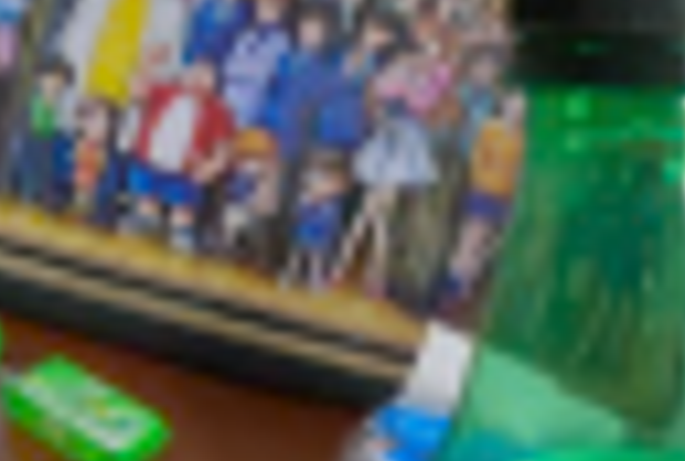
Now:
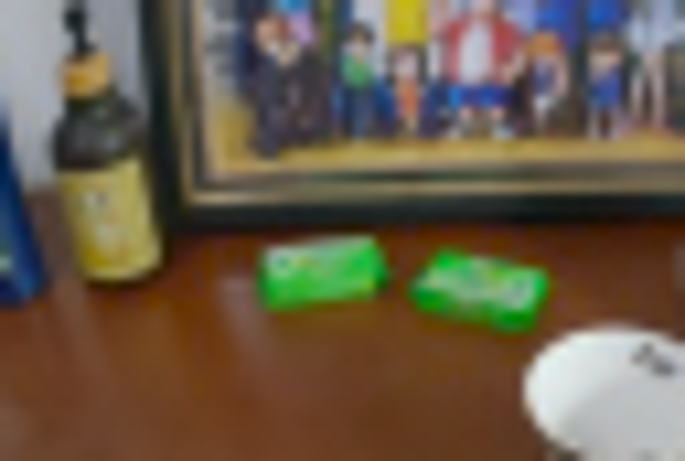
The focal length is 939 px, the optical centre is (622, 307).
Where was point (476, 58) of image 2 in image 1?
[173, 139]
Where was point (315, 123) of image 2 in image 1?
out of view
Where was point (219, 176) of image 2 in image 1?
out of view
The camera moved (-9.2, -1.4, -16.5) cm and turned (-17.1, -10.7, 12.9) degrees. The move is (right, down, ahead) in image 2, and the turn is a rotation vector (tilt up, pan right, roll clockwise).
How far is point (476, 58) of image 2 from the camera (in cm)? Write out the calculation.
Same point in image 1: (173, 139)
Lens distortion: too large to triangulate
Depth ≈ 65.3 cm
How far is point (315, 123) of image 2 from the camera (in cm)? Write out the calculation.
Same point in image 1: out of view, so can't triangulate
Depth ≈ 65.6 cm
